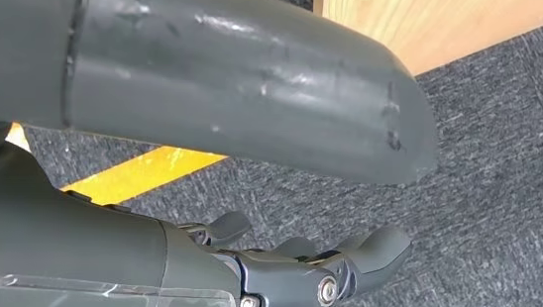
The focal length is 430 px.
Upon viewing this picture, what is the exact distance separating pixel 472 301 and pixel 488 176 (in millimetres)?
215

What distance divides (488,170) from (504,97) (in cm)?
13.2

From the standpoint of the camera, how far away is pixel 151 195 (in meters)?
0.750

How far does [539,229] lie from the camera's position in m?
0.713

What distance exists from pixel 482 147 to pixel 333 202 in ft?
0.906

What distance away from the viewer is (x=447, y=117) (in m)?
0.725

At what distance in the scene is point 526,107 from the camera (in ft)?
2.356

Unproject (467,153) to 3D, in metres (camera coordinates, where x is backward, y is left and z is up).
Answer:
(-0.722, -0.340, -0.001)

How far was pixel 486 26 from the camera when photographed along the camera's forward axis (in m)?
0.496

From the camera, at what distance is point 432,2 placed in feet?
1.010

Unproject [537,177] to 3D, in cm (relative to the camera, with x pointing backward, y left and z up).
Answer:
(-71.4, -46.3, -4.3)

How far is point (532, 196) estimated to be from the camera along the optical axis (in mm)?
714

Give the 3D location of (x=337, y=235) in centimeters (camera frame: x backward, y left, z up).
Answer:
(-73.6, -11.4, -14.0)

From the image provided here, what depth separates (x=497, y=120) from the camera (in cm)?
72.0

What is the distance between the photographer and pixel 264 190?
2.437ft

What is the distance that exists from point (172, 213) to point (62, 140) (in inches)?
9.20

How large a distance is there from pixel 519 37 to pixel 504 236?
0.352 metres

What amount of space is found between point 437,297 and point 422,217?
139 millimetres
